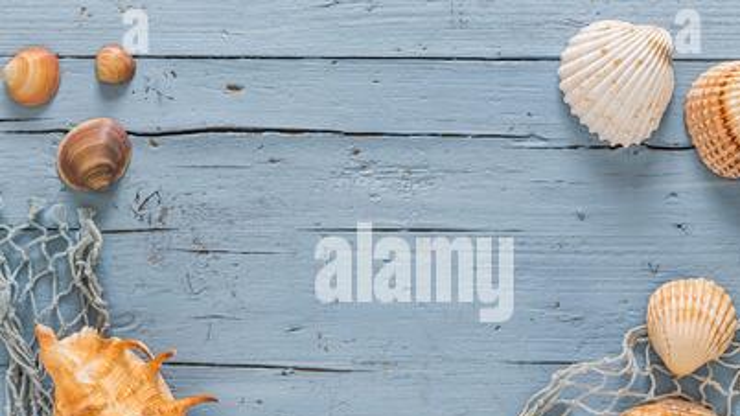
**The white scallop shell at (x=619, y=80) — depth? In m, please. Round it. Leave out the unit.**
0.79

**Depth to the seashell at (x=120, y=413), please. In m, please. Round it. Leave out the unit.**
0.78

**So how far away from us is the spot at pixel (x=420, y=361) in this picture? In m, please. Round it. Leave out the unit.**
0.82

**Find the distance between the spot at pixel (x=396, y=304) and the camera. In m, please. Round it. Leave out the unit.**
0.81

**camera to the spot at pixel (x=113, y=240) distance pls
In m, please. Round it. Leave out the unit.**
0.82

